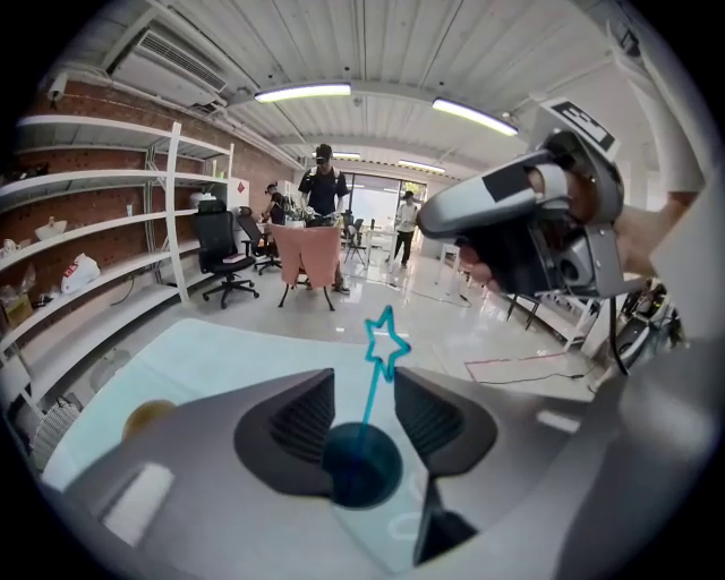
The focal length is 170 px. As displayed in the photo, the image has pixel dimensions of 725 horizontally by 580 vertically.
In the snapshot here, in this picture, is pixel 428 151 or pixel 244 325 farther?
pixel 428 151

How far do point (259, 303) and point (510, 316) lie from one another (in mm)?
3436

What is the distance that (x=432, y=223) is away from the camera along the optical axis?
0.336 ft

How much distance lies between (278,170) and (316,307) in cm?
448.2

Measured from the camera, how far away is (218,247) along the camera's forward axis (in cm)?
155.7

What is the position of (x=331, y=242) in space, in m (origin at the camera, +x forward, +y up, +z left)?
(1.422, 0.408, 0.286)

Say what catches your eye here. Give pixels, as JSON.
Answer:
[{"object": "table", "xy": [215, 368]}, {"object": "star stick", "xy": [383, 352]}]

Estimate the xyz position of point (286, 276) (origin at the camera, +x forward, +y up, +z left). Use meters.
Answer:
(1.583, 0.131, 0.770)

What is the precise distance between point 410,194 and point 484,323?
2.67 meters

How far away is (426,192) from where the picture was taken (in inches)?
176.29

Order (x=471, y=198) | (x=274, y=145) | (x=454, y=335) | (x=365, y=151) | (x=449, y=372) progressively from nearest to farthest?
(x=471, y=198) → (x=449, y=372) → (x=454, y=335) → (x=274, y=145) → (x=365, y=151)

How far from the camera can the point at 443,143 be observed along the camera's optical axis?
268.8 cm

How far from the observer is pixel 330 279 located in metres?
1.61

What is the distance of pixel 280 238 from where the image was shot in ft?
4.53

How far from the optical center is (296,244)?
4.474 feet

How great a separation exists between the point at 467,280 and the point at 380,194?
3.24m

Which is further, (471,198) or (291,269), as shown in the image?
(291,269)

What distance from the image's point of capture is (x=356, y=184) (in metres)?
4.51
